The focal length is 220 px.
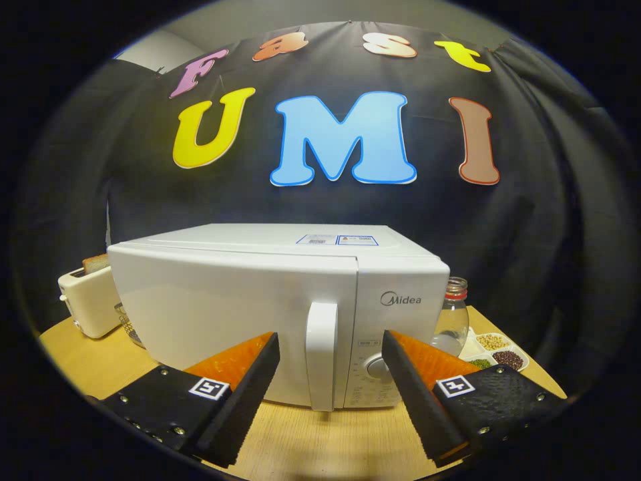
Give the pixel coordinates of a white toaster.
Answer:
(90, 297)

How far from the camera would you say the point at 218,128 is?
0.52 m

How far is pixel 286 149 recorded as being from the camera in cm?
50.1

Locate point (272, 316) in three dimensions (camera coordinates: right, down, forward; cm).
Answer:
(-3.8, 6.6, 15.6)

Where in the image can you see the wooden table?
(313, 441)

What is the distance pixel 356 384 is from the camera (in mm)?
169

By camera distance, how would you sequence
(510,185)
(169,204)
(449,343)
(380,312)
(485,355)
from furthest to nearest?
(169,204), (510,185), (485,355), (449,343), (380,312)

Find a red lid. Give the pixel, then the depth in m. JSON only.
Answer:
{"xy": [455, 296], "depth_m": 0.164}

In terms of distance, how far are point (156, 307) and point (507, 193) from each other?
0.74m

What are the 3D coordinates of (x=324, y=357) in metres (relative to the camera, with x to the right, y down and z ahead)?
(0.001, 0.095, 0.134)

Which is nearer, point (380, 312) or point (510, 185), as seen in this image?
point (380, 312)

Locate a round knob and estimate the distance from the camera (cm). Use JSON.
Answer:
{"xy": [378, 366], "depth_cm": 15.5}

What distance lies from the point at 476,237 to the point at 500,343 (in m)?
0.30

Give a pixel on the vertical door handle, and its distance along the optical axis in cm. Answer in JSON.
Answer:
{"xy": [322, 354], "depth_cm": 13.3}

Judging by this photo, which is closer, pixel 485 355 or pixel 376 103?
pixel 485 355

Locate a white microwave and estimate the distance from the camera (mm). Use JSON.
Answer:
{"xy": [247, 294], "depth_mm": 154}

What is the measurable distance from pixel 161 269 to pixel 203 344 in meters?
0.09

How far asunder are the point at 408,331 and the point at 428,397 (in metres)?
0.09

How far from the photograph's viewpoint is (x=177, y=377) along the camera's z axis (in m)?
0.06

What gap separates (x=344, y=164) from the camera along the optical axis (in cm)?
48.1

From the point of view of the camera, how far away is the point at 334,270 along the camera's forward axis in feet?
0.47

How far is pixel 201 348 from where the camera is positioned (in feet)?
0.58

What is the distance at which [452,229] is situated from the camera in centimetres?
45.9
